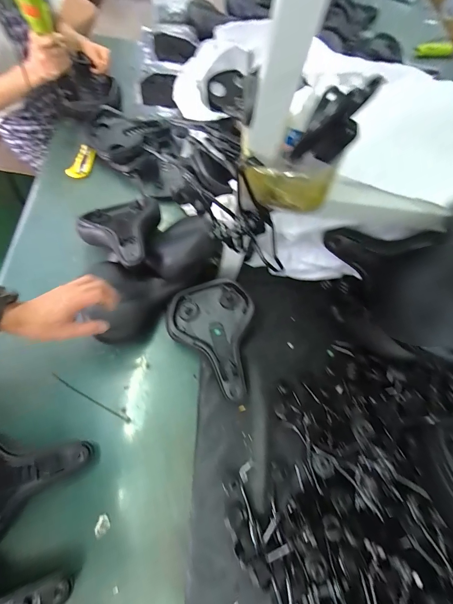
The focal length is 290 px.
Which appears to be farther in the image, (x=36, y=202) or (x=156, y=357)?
(x=36, y=202)

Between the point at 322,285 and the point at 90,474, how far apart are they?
2.084 feet

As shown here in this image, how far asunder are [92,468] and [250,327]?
1.351 feet

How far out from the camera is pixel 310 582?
1.398ft

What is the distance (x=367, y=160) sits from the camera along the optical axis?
1.637ft

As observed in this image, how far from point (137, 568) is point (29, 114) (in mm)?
1140

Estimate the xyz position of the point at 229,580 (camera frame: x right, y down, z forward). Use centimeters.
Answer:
(0.5, 44.6, 45.7)

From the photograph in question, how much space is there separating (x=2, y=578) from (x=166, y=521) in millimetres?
241

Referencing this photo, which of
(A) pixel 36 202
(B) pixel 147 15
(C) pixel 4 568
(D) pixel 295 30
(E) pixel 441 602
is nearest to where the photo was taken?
(D) pixel 295 30

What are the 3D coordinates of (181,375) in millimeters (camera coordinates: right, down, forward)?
(-97, 158, 612)

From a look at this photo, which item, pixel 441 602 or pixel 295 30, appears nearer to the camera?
pixel 295 30

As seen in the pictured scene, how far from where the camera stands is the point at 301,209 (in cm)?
41.1

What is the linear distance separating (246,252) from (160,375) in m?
0.340

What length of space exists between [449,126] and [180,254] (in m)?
0.500

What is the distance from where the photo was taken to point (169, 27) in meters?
1.035

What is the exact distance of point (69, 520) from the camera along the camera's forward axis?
0.485m

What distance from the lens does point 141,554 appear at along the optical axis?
18.98 inches

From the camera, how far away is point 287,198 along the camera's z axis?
391 millimetres

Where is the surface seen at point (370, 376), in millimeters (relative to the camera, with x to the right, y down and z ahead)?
(295, 154, 584)

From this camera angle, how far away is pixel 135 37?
1014 millimetres

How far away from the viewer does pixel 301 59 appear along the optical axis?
27.8 centimetres

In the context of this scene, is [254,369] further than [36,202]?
No

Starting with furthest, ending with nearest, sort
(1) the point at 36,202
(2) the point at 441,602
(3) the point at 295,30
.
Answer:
(1) the point at 36,202, (2) the point at 441,602, (3) the point at 295,30
